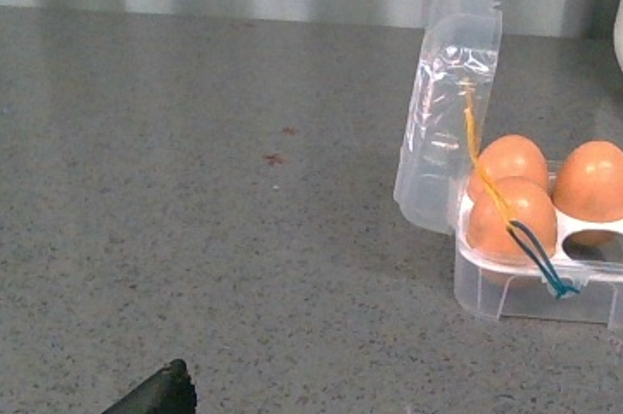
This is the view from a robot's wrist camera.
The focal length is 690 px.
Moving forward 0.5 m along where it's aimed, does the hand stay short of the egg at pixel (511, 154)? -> no
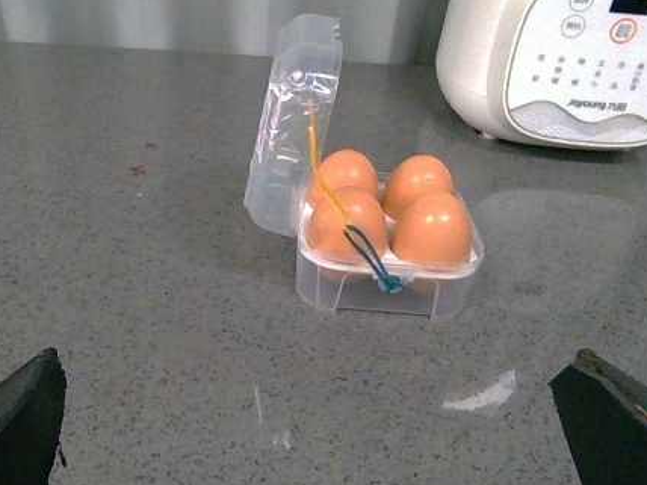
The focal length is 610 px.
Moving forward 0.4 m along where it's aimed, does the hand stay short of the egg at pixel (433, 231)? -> no
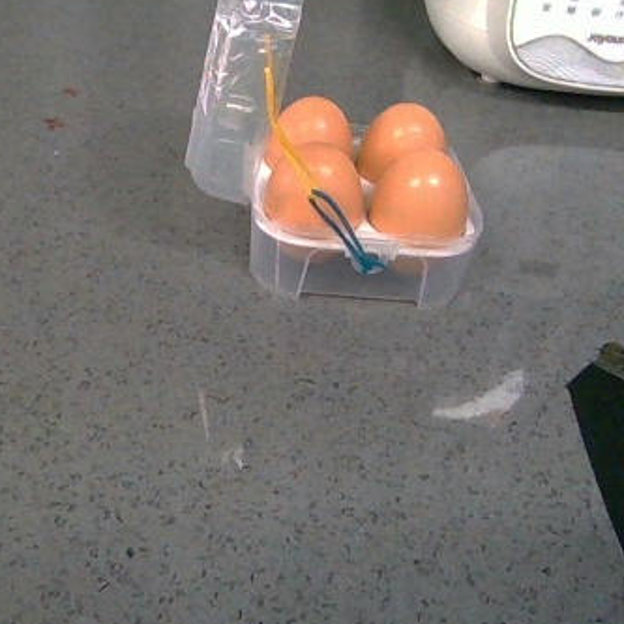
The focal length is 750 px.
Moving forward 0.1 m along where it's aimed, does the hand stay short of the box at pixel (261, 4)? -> yes
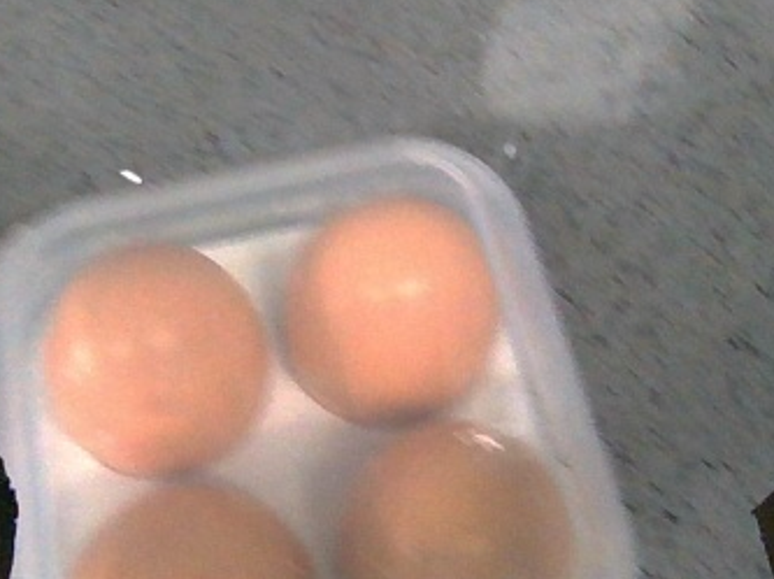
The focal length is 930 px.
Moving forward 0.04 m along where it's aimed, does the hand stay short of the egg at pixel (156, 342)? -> yes
